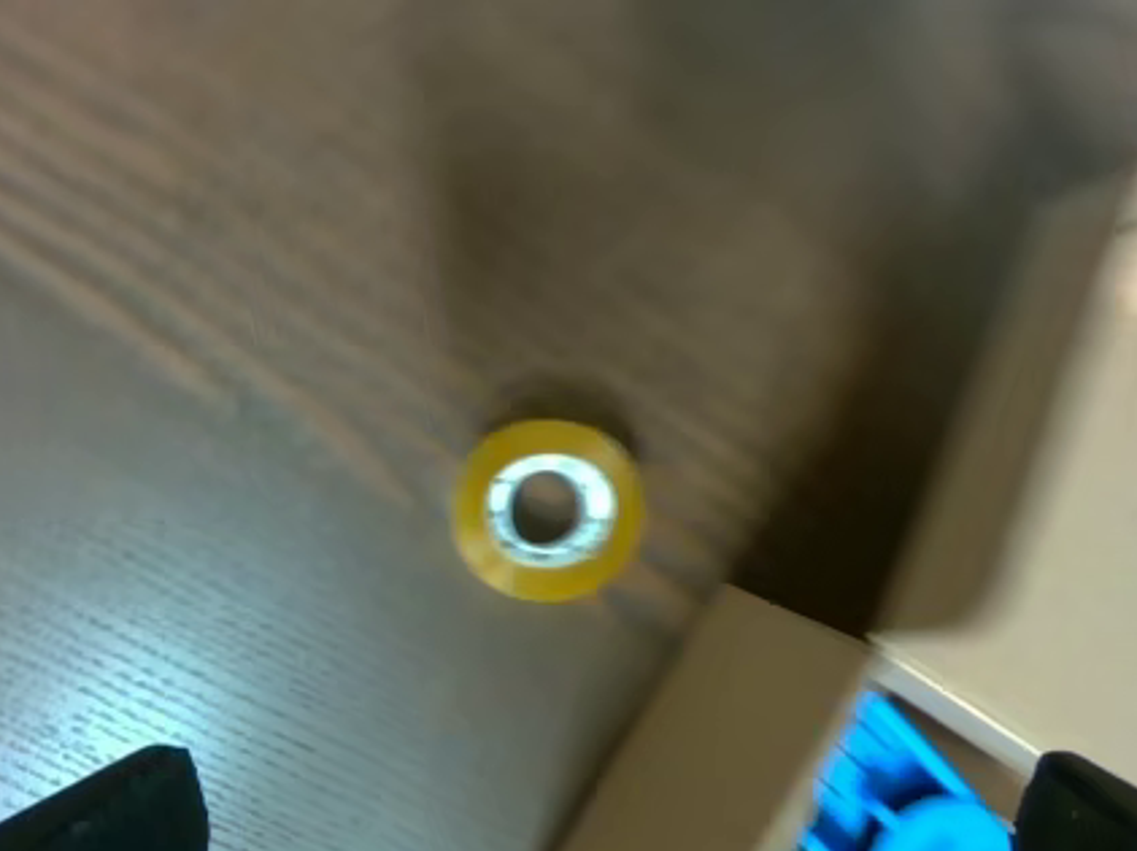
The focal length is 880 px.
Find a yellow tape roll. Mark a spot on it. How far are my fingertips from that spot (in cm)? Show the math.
Where the fingertips would meet: at (594, 798), depth ≈ 9.5 cm
Yellow tape roll: at (557, 568), depth ≈ 27.2 cm
Ahead = object depth - fingertip depth = 27.2 - 9.5 = 17.7 cm
Right of the fingertips ≈ -1.3 cm
Down from the fingertips ≈ -0.9 cm
Straight-line distance = √(ahead² + right² + down²) = √(17.7² + (-1.3)² + (-0.9)²) = 17.8 cm
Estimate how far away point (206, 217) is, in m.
0.24
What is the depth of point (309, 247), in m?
0.25
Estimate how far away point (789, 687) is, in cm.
22.2
